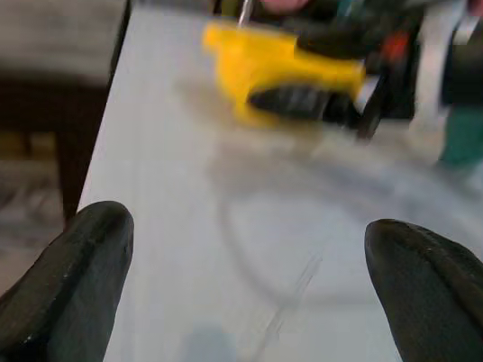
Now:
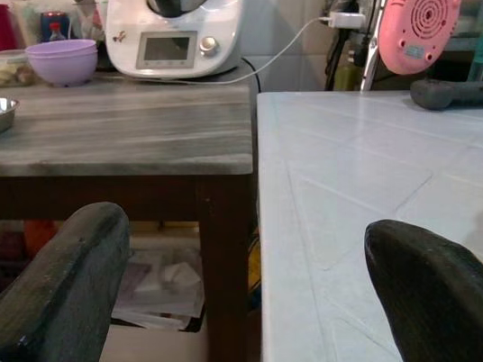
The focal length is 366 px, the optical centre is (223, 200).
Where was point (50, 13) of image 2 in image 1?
out of view
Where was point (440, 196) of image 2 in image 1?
hidden
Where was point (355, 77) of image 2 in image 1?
[236, 9]
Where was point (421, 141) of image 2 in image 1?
hidden
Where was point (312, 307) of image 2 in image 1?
[133, 198]
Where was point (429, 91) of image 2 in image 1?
[295, 29]
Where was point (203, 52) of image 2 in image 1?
out of view
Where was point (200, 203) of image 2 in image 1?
[54, 113]
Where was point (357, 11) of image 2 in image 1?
out of view
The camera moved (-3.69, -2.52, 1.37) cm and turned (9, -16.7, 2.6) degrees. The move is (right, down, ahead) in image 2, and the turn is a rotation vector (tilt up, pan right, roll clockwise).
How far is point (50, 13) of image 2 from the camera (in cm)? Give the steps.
In image 1: out of view, so can't triangulate
Depth ≈ 91.7 cm
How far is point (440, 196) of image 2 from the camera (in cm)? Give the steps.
In image 1: hidden, so can't triangulate
Depth ≈ 30.2 cm
